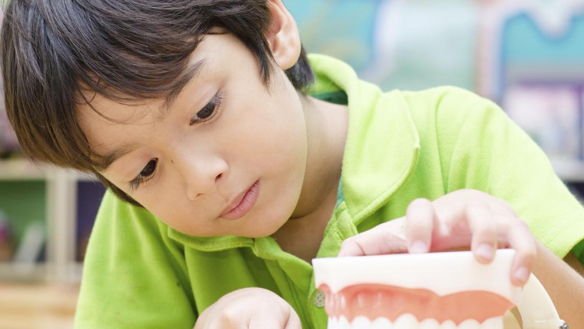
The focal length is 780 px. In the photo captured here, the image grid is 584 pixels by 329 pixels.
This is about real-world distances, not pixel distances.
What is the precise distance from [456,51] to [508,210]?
2858mm

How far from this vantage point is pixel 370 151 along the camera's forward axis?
2.98ft

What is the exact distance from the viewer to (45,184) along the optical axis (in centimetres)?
360

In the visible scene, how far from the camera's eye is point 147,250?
96 centimetres

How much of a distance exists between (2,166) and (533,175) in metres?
2.90

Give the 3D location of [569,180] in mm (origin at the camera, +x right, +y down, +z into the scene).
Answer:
(1130, 65, 3183)

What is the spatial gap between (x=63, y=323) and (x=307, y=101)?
196 cm

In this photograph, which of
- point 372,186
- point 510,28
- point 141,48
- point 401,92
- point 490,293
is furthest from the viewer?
point 510,28

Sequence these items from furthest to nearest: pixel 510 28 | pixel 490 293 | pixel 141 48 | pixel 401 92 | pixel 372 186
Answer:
pixel 510 28 > pixel 401 92 > pixel 372 186 > pixel 141 48 > pixel 490 293

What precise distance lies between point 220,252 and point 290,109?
0.75 feet

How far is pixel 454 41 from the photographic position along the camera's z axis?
3.31m

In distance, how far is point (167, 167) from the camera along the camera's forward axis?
0.74 meters

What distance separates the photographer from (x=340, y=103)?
1.09m

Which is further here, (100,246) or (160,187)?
(100,246)

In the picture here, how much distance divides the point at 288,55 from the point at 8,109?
0.31 m

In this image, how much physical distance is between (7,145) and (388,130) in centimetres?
273

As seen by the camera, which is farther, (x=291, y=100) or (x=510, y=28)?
(x=510, y=28)

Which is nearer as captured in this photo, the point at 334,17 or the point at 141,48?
the point at 141,48

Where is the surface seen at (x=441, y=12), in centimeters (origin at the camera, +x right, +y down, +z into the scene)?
(63, -64, 333)

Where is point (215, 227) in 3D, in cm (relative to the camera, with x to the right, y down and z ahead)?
(-8, 6, 79)

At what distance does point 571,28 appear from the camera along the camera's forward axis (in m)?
3.27

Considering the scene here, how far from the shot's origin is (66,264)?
3298mm

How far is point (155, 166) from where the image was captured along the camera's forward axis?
76 cm
